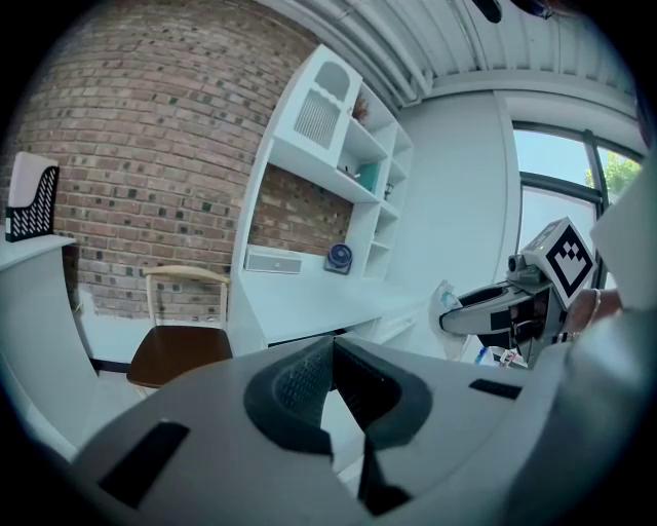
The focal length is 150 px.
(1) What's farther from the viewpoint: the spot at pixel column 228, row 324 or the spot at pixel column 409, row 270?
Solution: the spot at pixel column 409, row 270
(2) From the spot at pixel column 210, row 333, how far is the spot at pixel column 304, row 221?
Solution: 81.3 centimeters
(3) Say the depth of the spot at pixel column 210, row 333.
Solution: 57.7 centimeters
